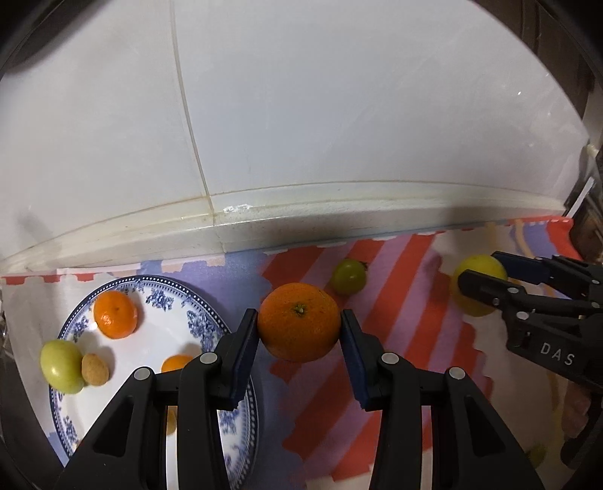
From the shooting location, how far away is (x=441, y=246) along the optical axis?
0.693 feet

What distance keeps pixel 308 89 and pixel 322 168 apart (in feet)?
0.21

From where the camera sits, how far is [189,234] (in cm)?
17.6

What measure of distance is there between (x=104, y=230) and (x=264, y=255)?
161 mm

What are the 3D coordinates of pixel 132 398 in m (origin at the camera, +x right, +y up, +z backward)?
(-0.054, -0.046, -0.050)

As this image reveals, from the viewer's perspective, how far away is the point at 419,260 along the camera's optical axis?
0.20 metres

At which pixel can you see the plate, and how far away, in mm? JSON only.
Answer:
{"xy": [210, 312], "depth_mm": 161}

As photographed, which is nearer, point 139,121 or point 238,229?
point 139,121

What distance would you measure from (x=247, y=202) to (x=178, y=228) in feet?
0.20

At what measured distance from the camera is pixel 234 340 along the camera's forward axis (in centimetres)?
8.6

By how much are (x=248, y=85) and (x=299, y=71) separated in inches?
1.23

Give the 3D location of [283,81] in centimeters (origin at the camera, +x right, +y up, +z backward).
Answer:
(-0.9, 10.4, -10.9)

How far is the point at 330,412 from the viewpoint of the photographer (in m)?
0.13

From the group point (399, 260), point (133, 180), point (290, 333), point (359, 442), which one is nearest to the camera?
point (290, 333)

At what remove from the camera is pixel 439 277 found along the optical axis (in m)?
0.20

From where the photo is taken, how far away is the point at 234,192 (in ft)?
0.56

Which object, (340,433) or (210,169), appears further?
(210,169)

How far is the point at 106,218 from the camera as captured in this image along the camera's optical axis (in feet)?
0.51

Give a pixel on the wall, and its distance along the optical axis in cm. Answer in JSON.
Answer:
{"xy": [338, 113], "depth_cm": 13.2}
